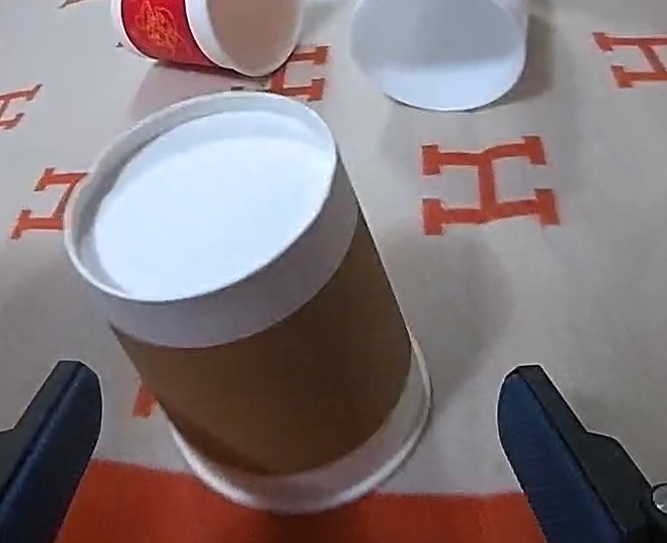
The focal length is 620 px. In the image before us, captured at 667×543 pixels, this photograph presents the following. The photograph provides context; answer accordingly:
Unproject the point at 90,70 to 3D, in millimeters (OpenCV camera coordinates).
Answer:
(-141, -116, 327)

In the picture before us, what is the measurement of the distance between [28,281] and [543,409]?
0.204 m

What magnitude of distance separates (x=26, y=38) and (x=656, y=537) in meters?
0.460

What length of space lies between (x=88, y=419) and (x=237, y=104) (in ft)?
0.231

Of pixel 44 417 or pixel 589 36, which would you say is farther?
pixel 589 36

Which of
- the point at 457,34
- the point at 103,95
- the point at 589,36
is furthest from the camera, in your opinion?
the point at 103,95

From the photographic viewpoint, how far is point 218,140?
0.122 metres

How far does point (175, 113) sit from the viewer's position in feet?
0.413

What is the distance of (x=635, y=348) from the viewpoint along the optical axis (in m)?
0.163

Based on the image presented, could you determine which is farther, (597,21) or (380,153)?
(597,21)

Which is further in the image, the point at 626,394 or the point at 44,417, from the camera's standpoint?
the point at 626,394

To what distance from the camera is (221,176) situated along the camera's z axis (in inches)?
4.54

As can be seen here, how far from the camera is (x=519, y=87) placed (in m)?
0.243

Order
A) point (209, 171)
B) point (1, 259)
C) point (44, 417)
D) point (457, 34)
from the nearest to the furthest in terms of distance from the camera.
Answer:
point (44, 417)
point (209, 171)
point (457, 34)
point (1, 259)

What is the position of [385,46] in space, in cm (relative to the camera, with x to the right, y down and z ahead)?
(2.1, -8.7, 23.0)

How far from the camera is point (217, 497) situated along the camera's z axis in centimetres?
16.1

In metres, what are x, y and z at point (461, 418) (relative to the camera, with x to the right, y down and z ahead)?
(0.035, 0.040, 0.163)

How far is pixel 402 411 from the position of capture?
0.493ft

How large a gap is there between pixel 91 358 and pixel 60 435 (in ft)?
0.356

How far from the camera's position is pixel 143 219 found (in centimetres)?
11.3

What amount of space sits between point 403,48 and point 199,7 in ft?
0.292

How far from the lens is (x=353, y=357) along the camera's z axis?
0.123 m

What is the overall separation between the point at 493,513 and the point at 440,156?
133 millimetres
